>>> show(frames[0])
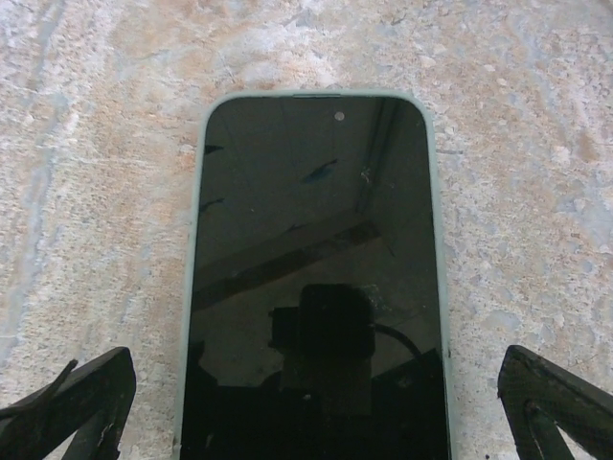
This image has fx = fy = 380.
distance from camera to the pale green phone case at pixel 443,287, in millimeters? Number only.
108
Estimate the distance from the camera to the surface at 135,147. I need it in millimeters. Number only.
127
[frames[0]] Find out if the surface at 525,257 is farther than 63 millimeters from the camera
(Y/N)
Y
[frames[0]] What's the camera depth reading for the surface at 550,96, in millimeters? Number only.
134
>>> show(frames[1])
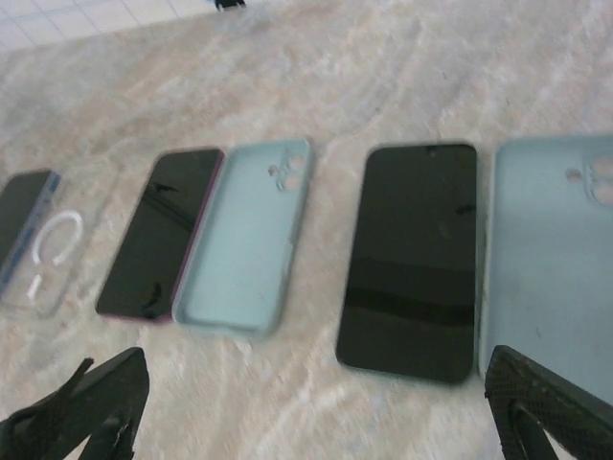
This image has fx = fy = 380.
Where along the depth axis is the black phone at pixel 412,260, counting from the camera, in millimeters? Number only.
210
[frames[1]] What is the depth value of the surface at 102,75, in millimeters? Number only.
467
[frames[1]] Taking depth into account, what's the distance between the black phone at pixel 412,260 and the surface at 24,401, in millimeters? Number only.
283
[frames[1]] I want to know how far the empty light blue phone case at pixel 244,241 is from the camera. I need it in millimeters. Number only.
266
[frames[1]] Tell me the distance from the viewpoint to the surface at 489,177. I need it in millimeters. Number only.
230
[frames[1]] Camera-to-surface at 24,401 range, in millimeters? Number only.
261
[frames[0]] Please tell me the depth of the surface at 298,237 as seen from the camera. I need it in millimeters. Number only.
109
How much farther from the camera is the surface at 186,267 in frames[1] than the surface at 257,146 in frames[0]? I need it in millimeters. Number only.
146
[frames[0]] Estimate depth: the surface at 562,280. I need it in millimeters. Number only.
118
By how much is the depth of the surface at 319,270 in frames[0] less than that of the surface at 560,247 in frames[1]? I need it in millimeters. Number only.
90
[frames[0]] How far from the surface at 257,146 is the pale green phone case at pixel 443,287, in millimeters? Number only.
70
